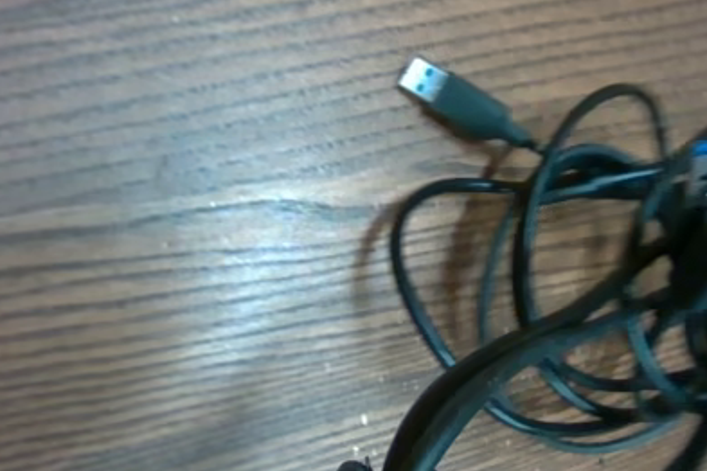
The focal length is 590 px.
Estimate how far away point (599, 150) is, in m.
0.237
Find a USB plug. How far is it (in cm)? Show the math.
Location: (456, 99)
Edge pixels: (405, 69), (522, 146)
Size in pixels = √((522 - 405)² + (146 - 69)²) = 140 px
Physical size ≈ 5.5 cm
Distance = focal length × physical size / size in pixels = 590 × 5.5 / 140 = 23.2 cm
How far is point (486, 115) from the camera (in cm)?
22.0
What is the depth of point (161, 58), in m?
0.181
